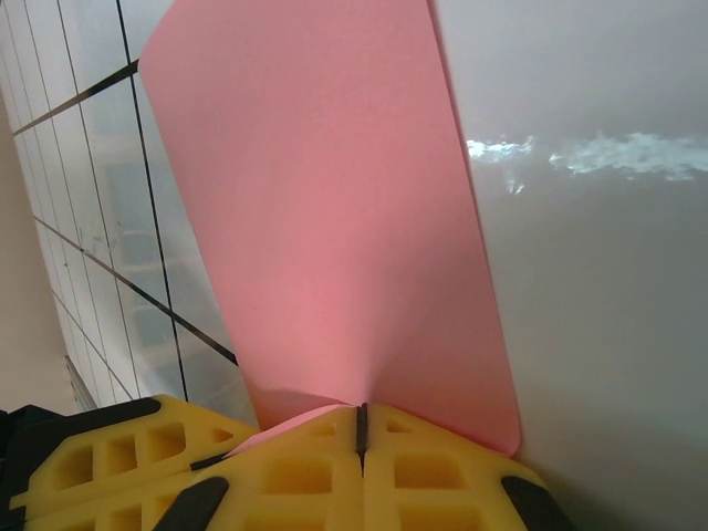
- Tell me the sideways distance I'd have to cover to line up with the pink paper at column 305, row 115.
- left 1.2 cm
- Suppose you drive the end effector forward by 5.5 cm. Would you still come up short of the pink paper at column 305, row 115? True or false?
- false
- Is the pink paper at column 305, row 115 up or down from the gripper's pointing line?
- up
